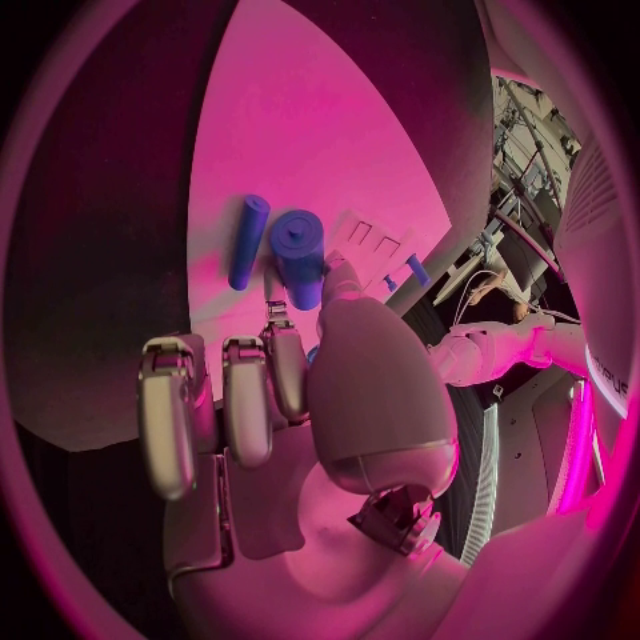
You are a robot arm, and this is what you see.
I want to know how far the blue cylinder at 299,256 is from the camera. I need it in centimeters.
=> It's 10 centimeters away.
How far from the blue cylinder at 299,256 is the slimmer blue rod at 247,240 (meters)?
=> It comes to 0.03 meters.
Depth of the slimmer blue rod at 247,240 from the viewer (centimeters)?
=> 9 centimeters from the camera.
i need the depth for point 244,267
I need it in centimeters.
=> 10 centimeters or so.
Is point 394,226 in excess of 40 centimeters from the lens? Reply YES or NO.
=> NO.
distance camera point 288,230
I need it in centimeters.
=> Approximately 11 centimeters.
